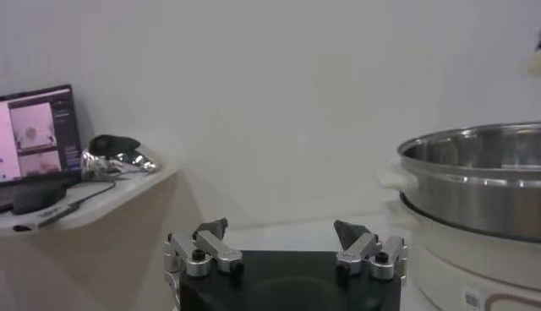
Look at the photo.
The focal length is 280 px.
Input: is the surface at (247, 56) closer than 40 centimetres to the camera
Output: No
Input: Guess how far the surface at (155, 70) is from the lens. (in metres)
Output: 0.685 metres
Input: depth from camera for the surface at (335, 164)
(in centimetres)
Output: 67.9 centimetres
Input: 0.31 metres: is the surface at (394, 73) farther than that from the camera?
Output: Yes
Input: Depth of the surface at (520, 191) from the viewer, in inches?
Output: 10.3 inches
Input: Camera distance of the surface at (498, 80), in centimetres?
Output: 60.5 centimetres
